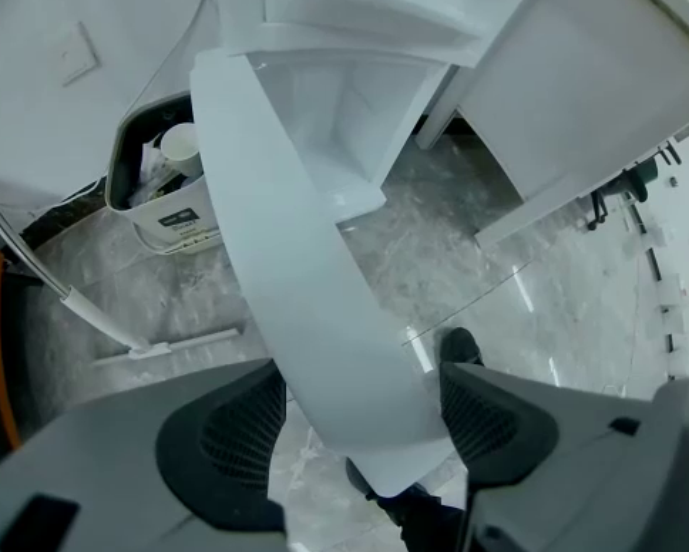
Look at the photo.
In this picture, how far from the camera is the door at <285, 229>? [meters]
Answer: The depth is 0.086 m.
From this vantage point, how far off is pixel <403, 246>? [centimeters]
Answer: Roughly 55.3 cm.
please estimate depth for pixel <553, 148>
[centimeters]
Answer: The camera is 31.6 cm from pixel <553, 148>.
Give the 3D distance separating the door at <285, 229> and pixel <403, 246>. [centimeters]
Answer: Approximately 50.4 cm.
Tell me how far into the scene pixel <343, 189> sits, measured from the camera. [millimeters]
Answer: 479 mm or so.
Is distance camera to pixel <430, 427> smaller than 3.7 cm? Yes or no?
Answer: no
